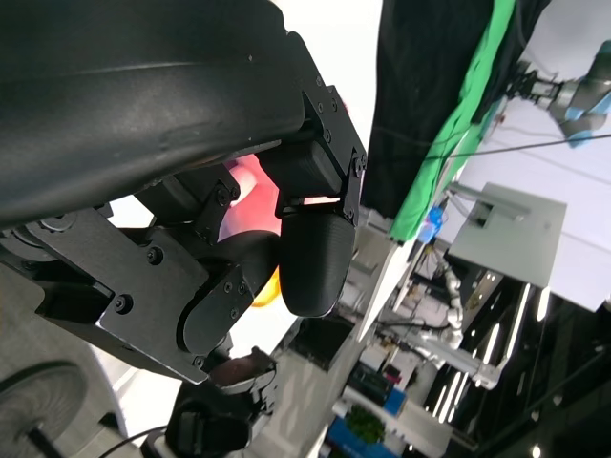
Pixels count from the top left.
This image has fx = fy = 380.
Operator: Judge whether point (253, 253) lies more than 200 millimetres away from the camera.
Robot: No
Operator: what depth is point (514, 370) at
Robot: 4462 millimetres
Operator: State how much farther from the camera point (352, 58) is than point (224, 18).
Robot: 438 millimetres
Operator: Is point (253, 124) nearer to the point the photo was taken from than point (554, 26)?
Robot: Yes
Operator: i need the depth for point (134, 344)
Robot: 78 millimetres
